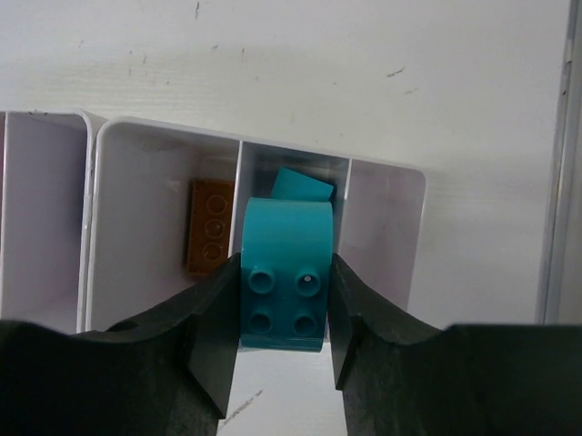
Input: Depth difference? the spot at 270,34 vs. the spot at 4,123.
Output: The spot at 270,34 is farther by 10.6 centimetres.
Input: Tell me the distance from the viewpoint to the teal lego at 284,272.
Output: Looks like 13.3 centimetres.
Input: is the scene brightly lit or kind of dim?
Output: kind of dim
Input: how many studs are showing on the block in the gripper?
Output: there are four studs showing.
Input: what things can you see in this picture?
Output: a teal toy brick between black gripper fingers, another teal piece, a brown brick and white compartmented bins on a pale surface.
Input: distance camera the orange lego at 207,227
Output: Estimated at 24.0 centimetres.
